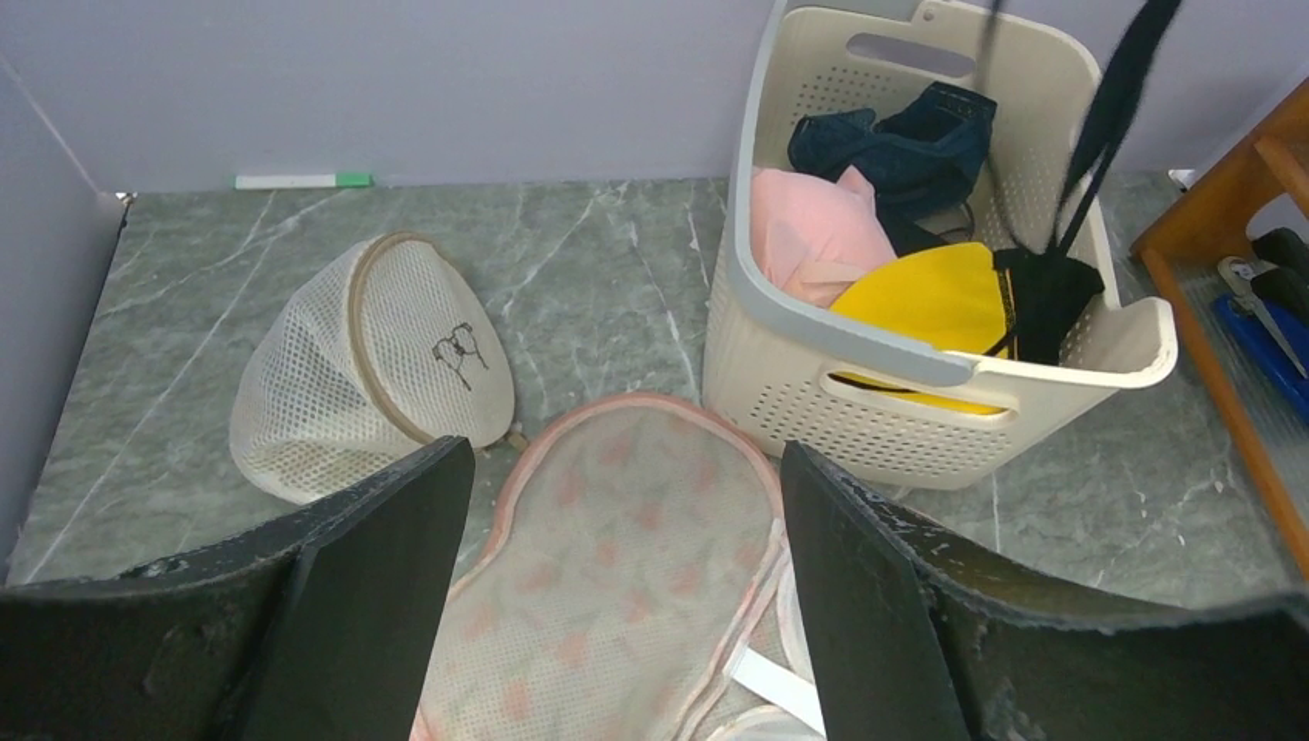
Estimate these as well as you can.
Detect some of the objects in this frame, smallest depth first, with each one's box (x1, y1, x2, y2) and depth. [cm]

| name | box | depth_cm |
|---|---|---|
| white mesh laundry bag | [230, 232, 514, 503] | 40.6 |
| beige plastic laundry basket | [704, 0, 1178, 489] | 40.9 |
| yellow cloth | [830, 242, 1008, 415] | 44.0 |
| pink cloth | [752, 167, 895, 309] | 47.4 |
| white mesh laundry bag | [411, 394, 784, 741] | 47.6 |
| blue plastic object | [1213, 293, 1309, 425] | 61.3 |
| scissors | [1218, 256, 1309, 378] | 64.7 |

